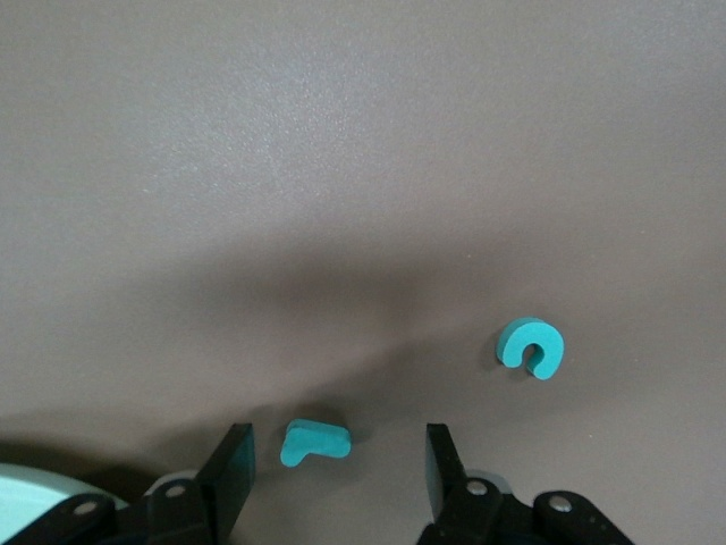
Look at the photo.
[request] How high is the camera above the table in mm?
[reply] 164
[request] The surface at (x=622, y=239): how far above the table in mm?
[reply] 0
